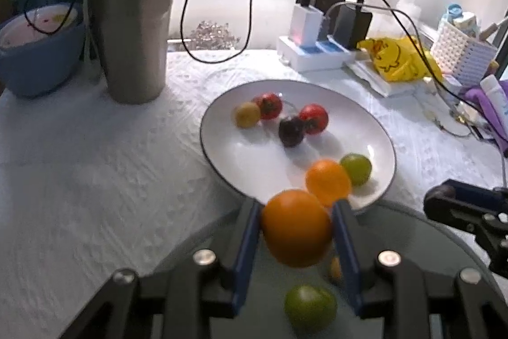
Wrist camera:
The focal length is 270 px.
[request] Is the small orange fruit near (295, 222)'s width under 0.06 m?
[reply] Yes.
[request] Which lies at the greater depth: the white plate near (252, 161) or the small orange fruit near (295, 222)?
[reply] The white plate.
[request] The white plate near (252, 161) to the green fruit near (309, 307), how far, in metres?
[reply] 0.134 m.
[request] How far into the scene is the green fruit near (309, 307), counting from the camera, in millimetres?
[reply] 137 mm.
